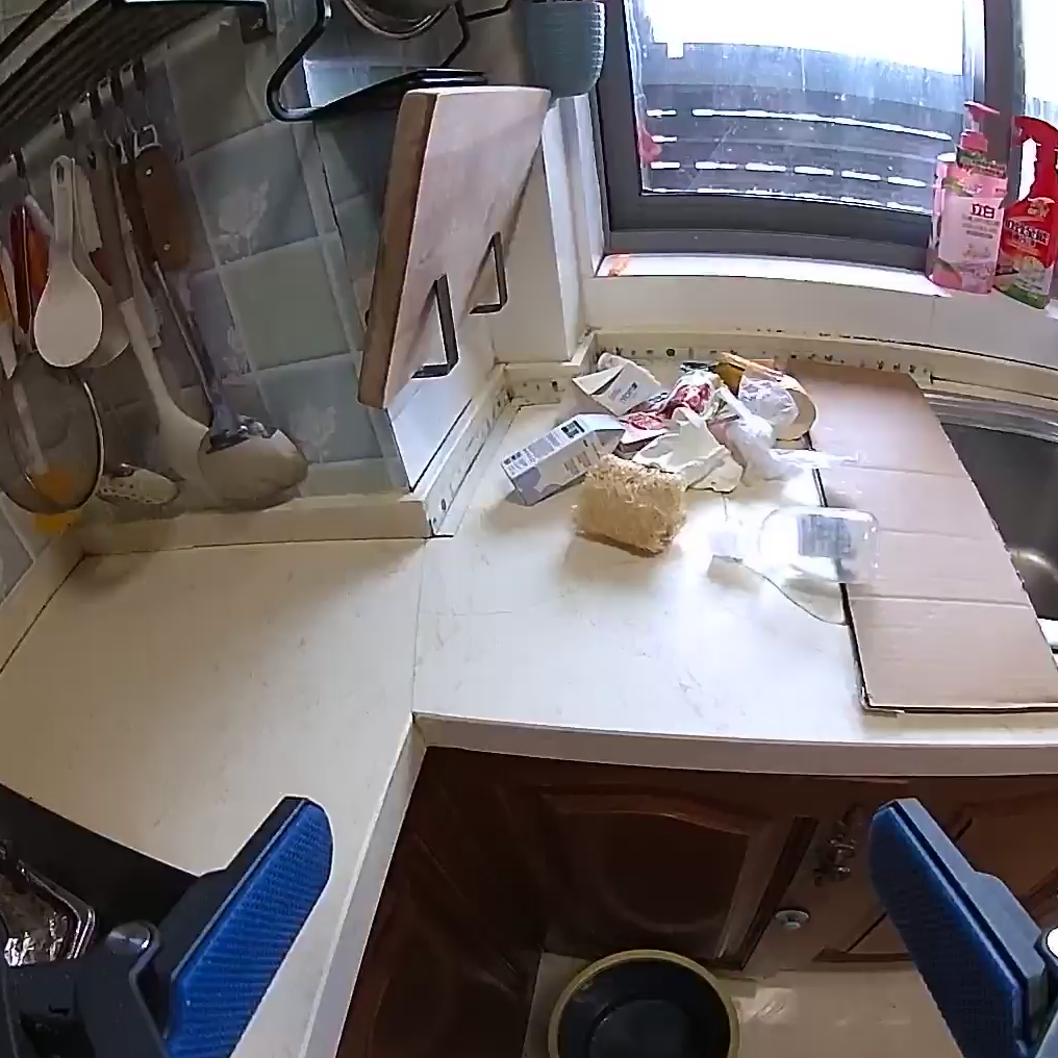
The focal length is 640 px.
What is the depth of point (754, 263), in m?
0.72
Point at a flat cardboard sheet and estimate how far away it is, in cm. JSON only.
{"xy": [920, 544], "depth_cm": 48.1}
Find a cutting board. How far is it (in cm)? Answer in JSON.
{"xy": [451, 242], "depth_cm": 40.6}
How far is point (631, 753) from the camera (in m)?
0.41
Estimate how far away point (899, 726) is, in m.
0.38
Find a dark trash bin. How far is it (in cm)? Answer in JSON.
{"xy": [644, 1030], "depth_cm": 86.5}
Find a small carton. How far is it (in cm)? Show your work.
Position in the image: (560, 455)
Edge pixels: (512, 487), (620, 421)
Span in pixels = √((620 − 512)² + (487 − 421)²) = 127 px
Actual span ≈ 11.3 cm
Distance = focal length × actual span ÷ span in pixels = 640 × 11.3 ÷ 127 = 56.9 cm
